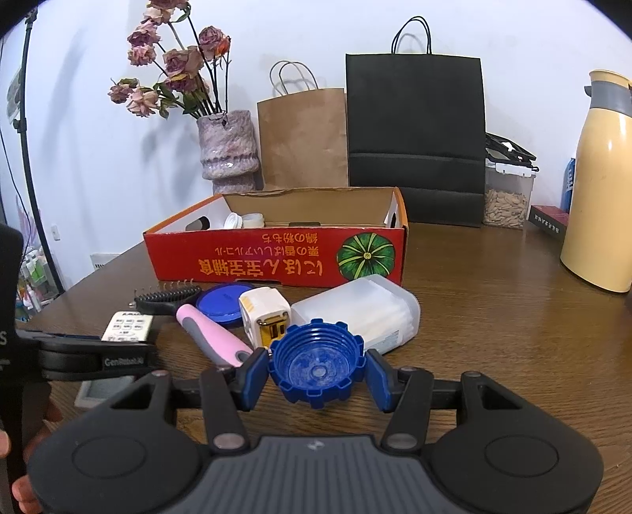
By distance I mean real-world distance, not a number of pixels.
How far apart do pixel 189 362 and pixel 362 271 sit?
18.9 cm

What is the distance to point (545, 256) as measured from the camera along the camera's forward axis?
0.36 meters

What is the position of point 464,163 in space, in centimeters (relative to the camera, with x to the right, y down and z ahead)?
(26.1, -21.7, 44.1)

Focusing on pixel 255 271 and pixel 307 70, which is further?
pixel 307 70

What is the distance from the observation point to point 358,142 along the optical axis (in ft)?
1.59

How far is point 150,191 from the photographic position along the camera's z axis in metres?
0.80

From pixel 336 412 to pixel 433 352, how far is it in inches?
3.76

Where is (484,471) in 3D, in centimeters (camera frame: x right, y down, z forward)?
(3.2, 3.6, 4.1)

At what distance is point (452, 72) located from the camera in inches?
14.59

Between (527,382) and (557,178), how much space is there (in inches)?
23.14

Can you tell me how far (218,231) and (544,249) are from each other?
1.639 feet

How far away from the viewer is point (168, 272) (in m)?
0.36

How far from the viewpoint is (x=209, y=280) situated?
0.35m

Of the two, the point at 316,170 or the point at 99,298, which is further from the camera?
the point at 316,170

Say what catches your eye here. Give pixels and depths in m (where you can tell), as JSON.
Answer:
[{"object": "black bag", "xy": [414, 130], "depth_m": 0.445}, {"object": "blue ridged cap", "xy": [316, 361], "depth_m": 0.144}, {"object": "brown paper bag", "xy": [302, 138], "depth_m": 0.549}, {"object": "clear plastic box", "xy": [360, 312]}, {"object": "yellow thermos", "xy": [604, 190]}, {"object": "red box", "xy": [277, 257], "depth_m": 0.312}]

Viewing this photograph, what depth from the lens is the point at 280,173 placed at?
60.4 cm

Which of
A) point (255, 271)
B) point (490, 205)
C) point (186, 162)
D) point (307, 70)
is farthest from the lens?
point (186, 162)

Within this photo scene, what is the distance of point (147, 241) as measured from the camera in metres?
0.34
